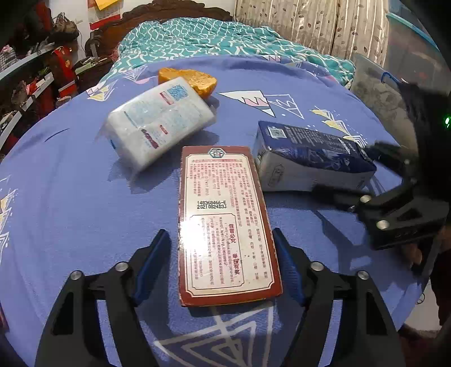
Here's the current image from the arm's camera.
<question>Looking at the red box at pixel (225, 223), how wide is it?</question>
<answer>I'd say 5.7 cm.</answer>
